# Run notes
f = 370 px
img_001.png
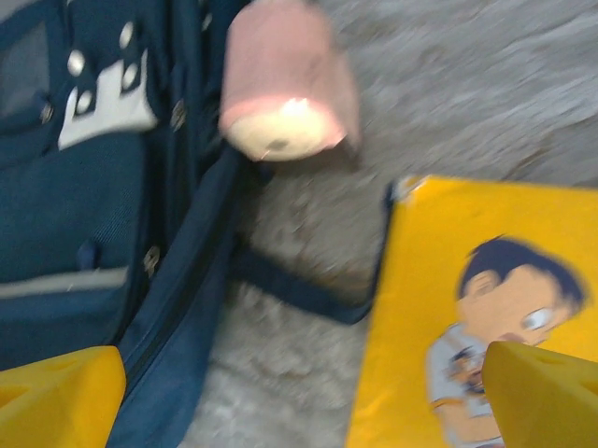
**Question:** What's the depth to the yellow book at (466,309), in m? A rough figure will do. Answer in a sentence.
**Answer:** The distance from the camera to the yellow book at (466,309) comes out to 0.17 m.

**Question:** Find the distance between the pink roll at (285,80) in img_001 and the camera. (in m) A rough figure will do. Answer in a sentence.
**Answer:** From the lens, the pink roll at (285,80) in img_001 is about 0.16 m away.

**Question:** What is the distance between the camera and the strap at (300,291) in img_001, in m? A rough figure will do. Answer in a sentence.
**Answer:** As far as I can tell, the strap at (300,291) in img_001 is 0.23 m from the camera.

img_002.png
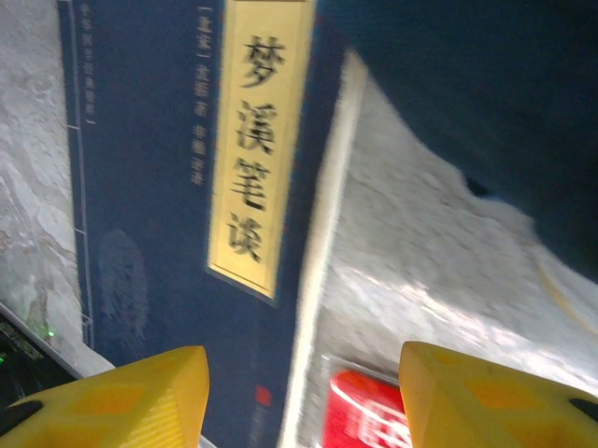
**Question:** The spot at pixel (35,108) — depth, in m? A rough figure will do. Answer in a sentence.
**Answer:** Measured from the camera, the spot at pixel (35,108) is 0.18 m away.

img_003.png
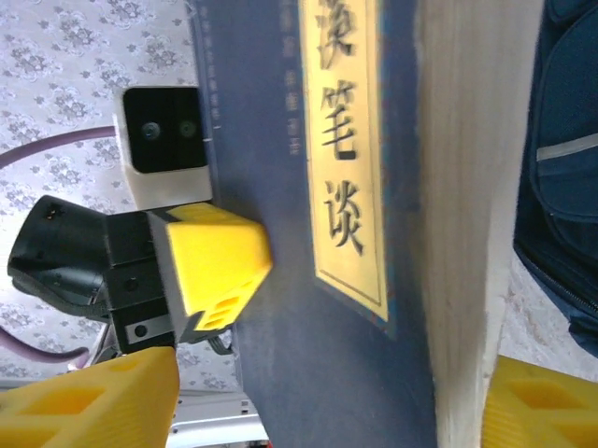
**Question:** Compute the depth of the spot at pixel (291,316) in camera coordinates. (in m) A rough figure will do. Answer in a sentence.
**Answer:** The scene depth at the spot at pixel (291,316) is 0.11 m.

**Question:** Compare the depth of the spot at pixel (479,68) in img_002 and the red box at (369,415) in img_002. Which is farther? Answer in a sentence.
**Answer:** As for the spot at pixel (479,68) in img_002 and the red box at (369,415) in img_002, the farther away is the red box at (369,415) in img_002.

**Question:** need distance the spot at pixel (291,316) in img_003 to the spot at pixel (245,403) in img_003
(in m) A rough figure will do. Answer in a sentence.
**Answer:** The direct distance between the spot at pixel (291,316) in img_003 and the spot at pixel (245,403) in img_003 works out to 0.48 m.

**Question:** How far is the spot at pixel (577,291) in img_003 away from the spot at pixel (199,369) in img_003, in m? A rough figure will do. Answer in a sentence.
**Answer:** The Euclidean distance from the spot at pixel (577,291) in img_003 to the spot at pixel (199,369) in img_003 measures 0.65 m.

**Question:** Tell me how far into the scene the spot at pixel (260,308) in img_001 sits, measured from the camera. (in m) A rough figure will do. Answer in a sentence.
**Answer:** The z-distance from the camera to the spot at pixel (260,308) in img_001 is 0.24 m.

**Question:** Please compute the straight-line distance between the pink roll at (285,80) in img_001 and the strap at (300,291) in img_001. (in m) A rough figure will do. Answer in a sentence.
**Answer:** Going straight from the pink roll at (285,80) in img_001 to the strap at (300,291) in img_001 covers 0.12 m.

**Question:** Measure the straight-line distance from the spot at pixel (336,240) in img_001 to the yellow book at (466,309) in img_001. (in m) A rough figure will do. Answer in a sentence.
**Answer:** A string stretched from the spot at pixel (336,240) in img_001 to the yellow book at (466,309) in img_001 would measure 0.08 m.

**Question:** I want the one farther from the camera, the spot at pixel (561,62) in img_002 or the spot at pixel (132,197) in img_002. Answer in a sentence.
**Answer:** From the camera's viewpoint, the farther of the spot at pixel (561,62) in img_002 and the spot at pixel (132,197) in img_002 is the spot at pixel (132,197) in img_002.

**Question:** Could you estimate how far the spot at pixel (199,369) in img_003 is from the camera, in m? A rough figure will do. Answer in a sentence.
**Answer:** Measured from the camera, the spot at pixel (199,369) in img_003 is 0.71 m away.

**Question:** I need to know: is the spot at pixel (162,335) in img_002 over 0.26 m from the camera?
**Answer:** no

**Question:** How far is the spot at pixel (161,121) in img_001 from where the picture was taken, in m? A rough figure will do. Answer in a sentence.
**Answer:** Measured from the camera, the spot at pixel (161,121) in img_001 is 0.25 m away.

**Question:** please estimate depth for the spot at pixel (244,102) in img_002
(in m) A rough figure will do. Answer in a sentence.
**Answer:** The spot at pixel (244,102) in img_002 lies at roughly 0.11 m from the camera.

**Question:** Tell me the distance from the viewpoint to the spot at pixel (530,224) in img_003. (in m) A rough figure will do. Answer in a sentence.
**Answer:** Looking through the camera, the spot at pixel (530,224) in img_003 is about 0.28 m away.

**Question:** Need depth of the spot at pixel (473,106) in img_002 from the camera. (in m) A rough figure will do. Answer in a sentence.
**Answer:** Looking through the camera, the spot at pixel (473,106) in img_002 is about 0.09 m away.

